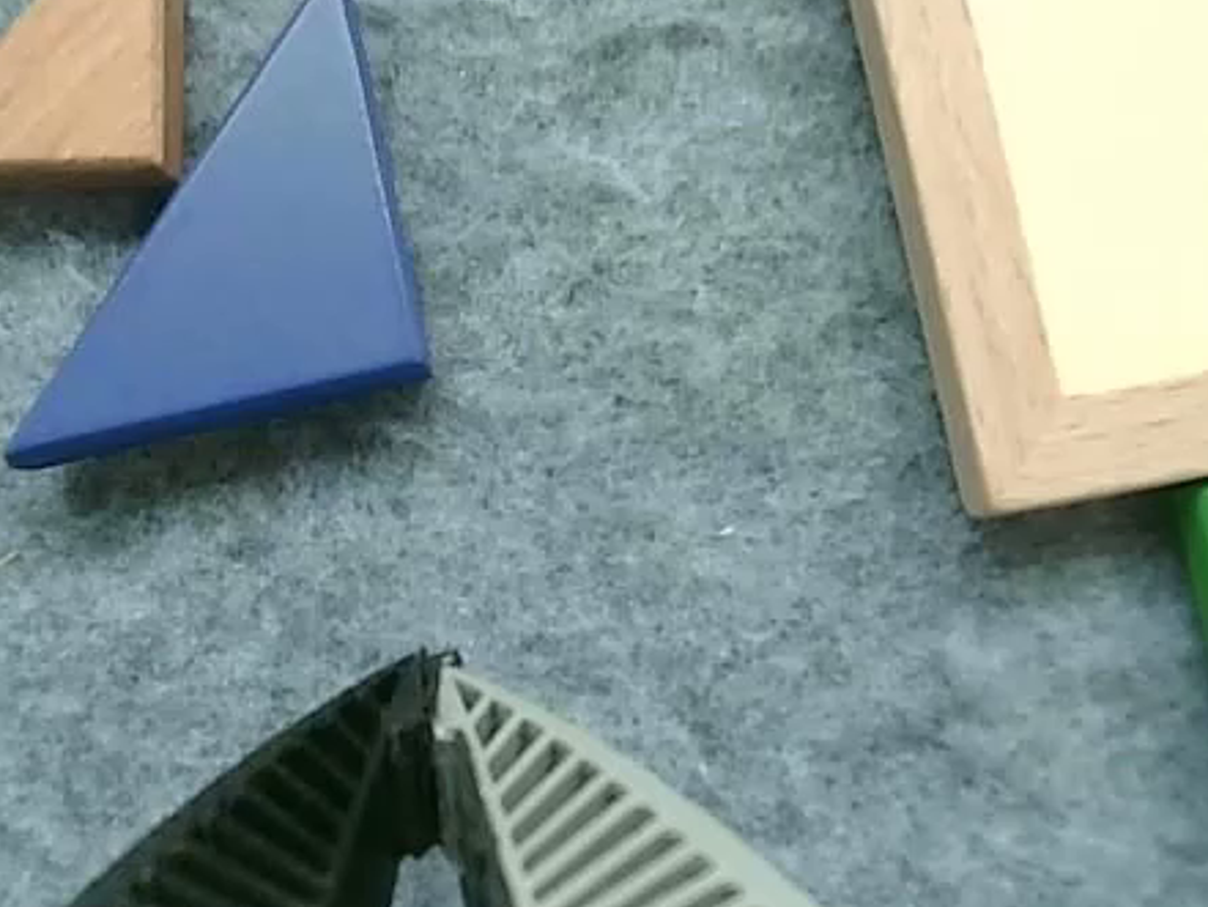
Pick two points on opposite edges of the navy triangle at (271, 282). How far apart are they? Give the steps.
Real span ~ 3.4 cm
Endpoints: (162, 209), (416, 380)
Span in pixels = sqrt((416 - 162)**2 + (380 - 209)**2) = 306 px
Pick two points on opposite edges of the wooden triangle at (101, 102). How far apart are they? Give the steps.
Real span ~ 2.5 cm
Endpoints: (16, 20), (176, 174)
Span in pixels = sqrt((176 - 16)**2 + (174 - 20)**2) = 222 px
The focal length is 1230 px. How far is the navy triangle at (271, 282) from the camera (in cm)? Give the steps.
Depth = focal length * real span / span in pixels = 1230 * 3.4 / 306 = 13.7 cm
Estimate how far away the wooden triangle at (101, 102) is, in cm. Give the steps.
Depth = focal length * real span / span in pixels = 1230 * 2.5 / 222 = 13.9 cm
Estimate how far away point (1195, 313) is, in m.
0.128
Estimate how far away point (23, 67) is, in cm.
13.8
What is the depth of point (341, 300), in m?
0.132
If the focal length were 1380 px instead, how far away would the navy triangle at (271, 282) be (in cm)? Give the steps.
Depth = focal length * real span / span in pixels = 1380 * 3.4 / 306 = 15.3 cm
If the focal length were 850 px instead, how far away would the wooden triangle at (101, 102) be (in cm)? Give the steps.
Depth = focal length * real span / span in pixels = 850 * 2.5 / 222 = 9.6 cm
